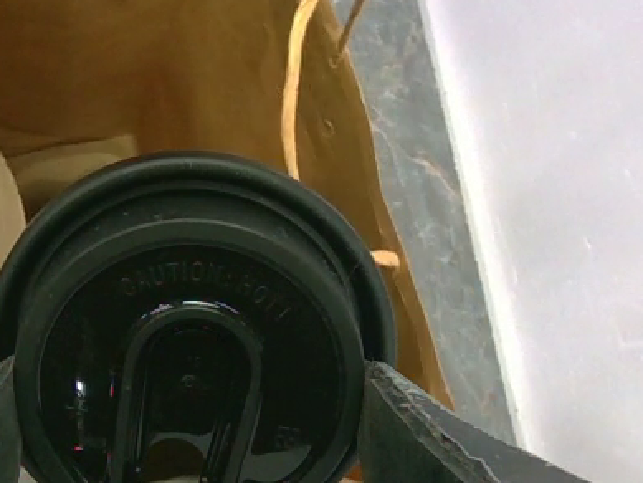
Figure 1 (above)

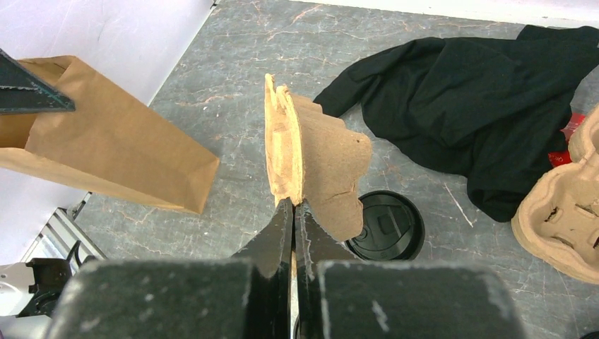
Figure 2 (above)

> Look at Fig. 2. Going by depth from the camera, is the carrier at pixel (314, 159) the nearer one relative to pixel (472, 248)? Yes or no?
yes
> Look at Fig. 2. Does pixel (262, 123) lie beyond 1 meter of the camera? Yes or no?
no
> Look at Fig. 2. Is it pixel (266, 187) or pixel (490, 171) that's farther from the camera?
pixel (266, 187)
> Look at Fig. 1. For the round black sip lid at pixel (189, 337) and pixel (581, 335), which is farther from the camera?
pixel (581, 335)
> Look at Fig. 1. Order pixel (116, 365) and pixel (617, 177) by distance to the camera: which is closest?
pixel (116, 365)
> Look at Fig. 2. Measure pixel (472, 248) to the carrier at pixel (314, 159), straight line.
0.348 meters
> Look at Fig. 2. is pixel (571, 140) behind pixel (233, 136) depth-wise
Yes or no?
no
